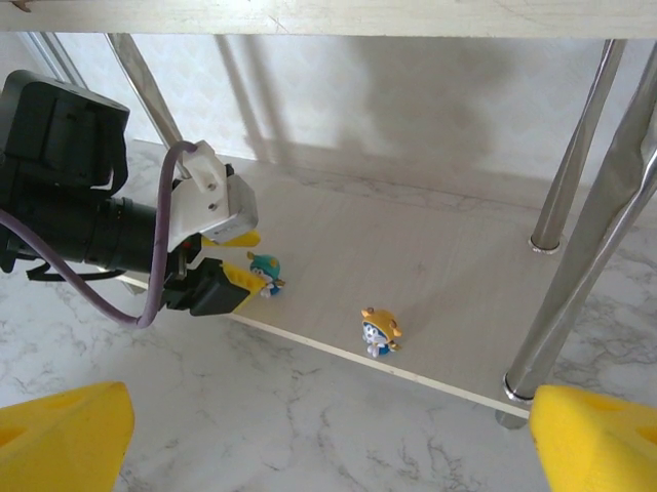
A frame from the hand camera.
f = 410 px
> How far must the jaws travel forward to reach the level of the orange-topped toy? I need it in cm. Return JSON.
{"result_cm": 20.1}
> For alignment with the orange-topped toy, would you move the gripper left or right? Return JSON.
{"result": "right"}
